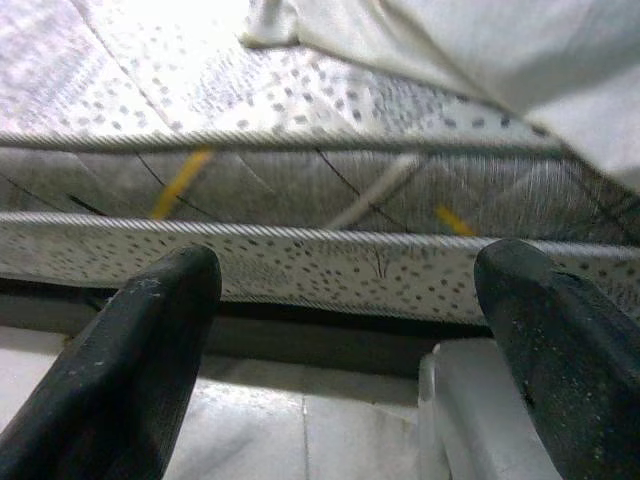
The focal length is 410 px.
**Give me the range from the camera to the surface at [443, 136].**
0.249 metres.

**Using depth, how far is the surface at [443, 136] from the surface at [391, 61]?**
0.072 metres.

**Say the depth of the surface at [391, 61].**
0.278 metres.

**Estimate how far from the lens the surface at [429, 160] is.**
0.250 metres.

**The surface at [17, 225] or the surface at [427, 69]: which one is farther away from the camera?**
The surface at [17, 225].

